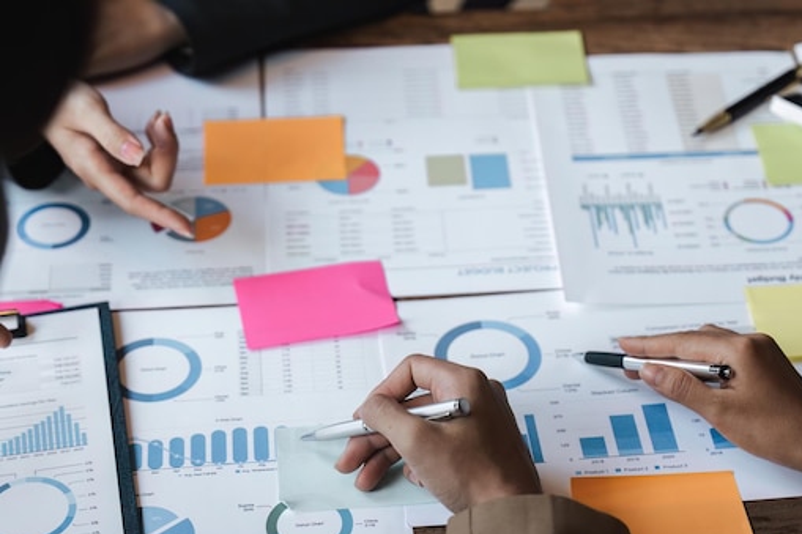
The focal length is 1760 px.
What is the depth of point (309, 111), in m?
1.467
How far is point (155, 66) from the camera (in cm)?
148.5
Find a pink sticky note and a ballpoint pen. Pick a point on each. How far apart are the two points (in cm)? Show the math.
Pink sticky note: at (314, 304), depth ≈ 132.0 cm
Ballpoint pen: at (416, 411), depth ≈ 117.9 cm
Gap across the image ≈ 11.1 cm
Depth gap = 132.0 − 117.9 = 14.1 cm
Total distance = √(gap across the image² + depth gap²) = √(11.1² + 14.1²) = 17.9 cm
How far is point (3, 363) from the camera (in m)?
1.258
